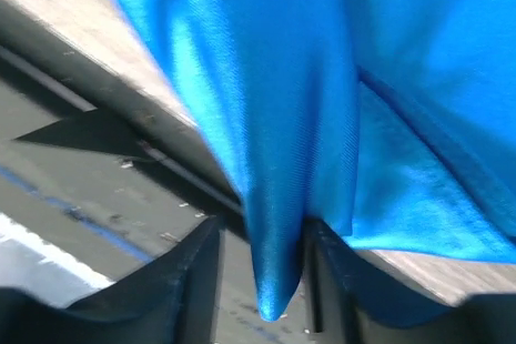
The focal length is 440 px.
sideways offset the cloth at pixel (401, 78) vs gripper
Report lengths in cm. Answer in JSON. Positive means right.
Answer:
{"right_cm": 3.7}
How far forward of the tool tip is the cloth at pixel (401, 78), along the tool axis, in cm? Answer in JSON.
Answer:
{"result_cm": 1.2}
